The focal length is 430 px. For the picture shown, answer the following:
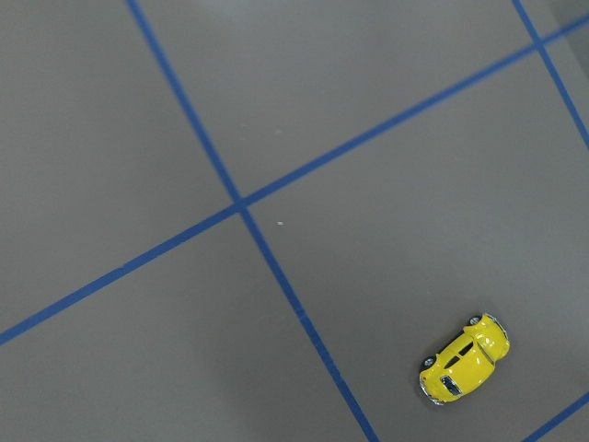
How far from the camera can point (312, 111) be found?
46.3 centimetres

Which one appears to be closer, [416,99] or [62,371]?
[62,371]

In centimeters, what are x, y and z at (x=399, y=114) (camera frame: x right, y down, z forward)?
(11.8, -12.1, 47.8)

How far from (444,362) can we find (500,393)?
96mm

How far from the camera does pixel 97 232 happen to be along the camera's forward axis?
42.7cm

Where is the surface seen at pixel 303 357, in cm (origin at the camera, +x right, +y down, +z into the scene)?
(0.9, 14.4, 45.6)

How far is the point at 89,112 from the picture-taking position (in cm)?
42.8

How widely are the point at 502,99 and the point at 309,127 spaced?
233 millimetres

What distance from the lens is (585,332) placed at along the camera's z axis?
50.7cm

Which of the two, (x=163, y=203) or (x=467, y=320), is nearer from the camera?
(x=163, y=203)

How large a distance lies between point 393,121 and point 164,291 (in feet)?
1.009

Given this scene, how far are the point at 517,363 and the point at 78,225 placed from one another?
504mm

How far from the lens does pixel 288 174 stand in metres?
0.458

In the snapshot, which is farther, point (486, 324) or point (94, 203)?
point (486, 324)

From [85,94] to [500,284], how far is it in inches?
19.43

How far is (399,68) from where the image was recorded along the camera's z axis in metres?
0.479

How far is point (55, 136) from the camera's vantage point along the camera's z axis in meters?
0.423

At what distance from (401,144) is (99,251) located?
13.36 inches

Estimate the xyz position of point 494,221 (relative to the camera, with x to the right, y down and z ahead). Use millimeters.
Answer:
(231, -2, 492)

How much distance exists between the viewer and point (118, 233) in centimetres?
43.0

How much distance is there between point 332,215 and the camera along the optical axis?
0.464 meters
